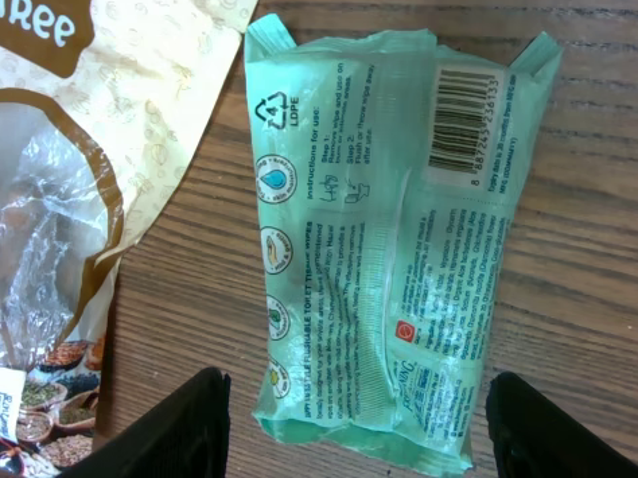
| fingertip distance (the green packet at column 396, row 120) (mm) | 63 |
| fingertip distance (the white barcode label at column 469, row 85) (mm) | 74 |
| fingertip distance (the printed snack bag at column 85, row 73) (mm) | 130 |
